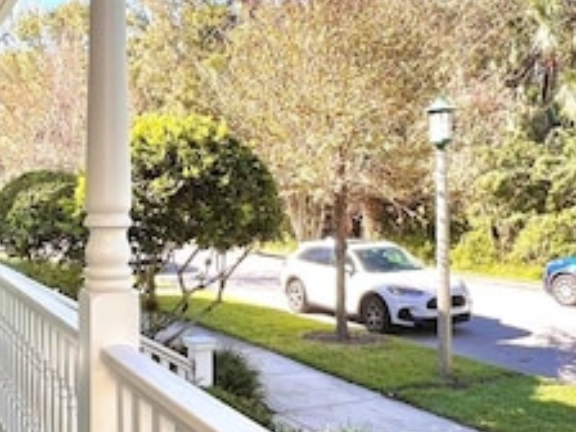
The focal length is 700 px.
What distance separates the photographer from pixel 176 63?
13833 mm

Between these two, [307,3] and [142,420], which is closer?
[142,420]

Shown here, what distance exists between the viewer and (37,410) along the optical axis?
2.67 m

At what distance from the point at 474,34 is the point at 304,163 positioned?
358 cm

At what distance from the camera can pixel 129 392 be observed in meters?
1.63

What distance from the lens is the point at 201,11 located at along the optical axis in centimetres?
1532

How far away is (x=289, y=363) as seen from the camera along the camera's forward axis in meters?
7.31

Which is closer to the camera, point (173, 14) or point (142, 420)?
point (142, 420)

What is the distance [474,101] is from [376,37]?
2932 mm

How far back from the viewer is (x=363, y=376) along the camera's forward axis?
22.1 feet

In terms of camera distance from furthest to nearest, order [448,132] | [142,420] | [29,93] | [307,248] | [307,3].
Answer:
[29,93] > [307,248] > [307,3] > [448,132] > [142,420]

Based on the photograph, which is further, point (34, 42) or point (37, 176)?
point (34, 42)

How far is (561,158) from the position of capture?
13.3 metres

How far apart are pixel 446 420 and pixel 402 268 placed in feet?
12.4

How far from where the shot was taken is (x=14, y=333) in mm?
3096

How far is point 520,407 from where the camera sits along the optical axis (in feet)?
19.4

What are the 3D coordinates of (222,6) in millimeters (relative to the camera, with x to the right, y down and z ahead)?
(-1532, -4686, 15355)

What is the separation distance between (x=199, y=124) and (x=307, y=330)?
382cm

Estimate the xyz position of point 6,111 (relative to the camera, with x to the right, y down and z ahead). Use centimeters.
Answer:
(-702, -259, 1649)

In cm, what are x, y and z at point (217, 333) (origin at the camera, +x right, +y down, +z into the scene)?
(-94, 147, 876)

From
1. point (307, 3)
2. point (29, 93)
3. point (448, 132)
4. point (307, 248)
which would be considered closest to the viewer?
point (448, 132)

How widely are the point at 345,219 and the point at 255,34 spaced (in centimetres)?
241

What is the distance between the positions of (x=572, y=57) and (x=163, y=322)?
10.6 meters
